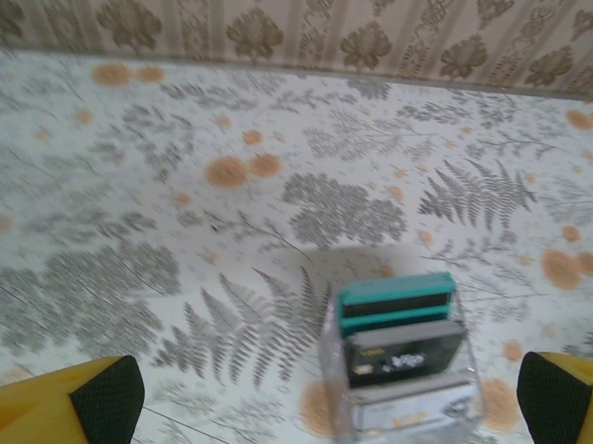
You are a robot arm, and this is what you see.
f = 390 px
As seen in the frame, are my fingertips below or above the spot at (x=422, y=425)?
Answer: above
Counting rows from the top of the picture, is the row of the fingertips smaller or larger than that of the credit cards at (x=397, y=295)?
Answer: larger
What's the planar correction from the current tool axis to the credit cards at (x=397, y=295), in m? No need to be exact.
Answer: 0.05 metres right, 0.09 metres down
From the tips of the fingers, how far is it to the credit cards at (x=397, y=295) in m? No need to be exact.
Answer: 0.20 metres
